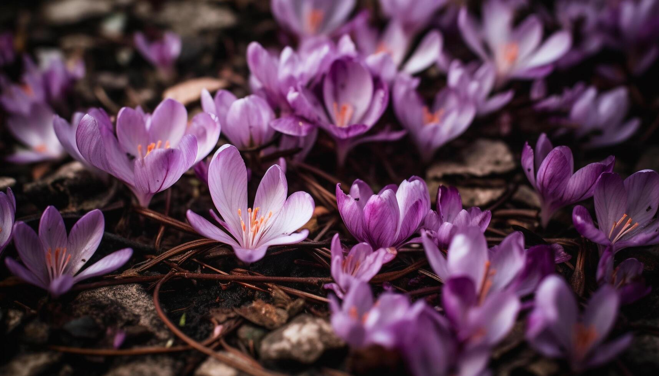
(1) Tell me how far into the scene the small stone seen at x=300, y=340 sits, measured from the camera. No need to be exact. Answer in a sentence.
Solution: I'd say 22 centimeters.
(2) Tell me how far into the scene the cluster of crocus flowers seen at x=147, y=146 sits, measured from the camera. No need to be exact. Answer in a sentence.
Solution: I'd say 26 centimeters.
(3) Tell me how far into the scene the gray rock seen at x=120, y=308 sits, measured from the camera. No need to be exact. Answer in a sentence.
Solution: I'd say 23 centimeters.
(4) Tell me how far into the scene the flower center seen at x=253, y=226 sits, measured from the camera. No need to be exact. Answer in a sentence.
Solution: I'd say 24 centimeters.
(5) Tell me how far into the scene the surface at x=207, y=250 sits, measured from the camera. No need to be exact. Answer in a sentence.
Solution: I'd say 25 centimeters.
